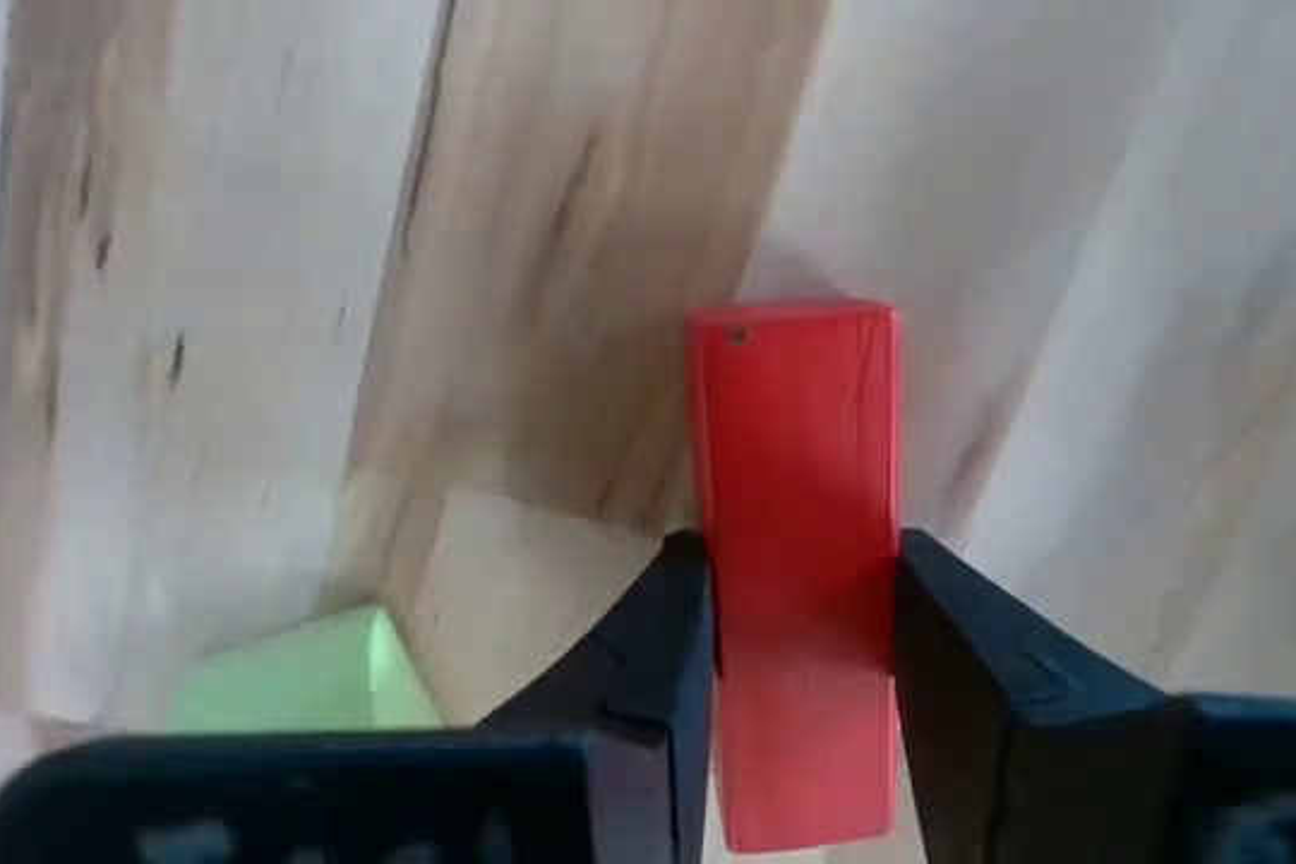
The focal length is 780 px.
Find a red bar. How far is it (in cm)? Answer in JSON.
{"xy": [793, 409], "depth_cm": 8.8}
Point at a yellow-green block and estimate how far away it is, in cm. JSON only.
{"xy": [298, 680], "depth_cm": 10.8}
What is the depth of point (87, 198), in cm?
9.5
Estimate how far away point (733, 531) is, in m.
0.091
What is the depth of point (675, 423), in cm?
11.2
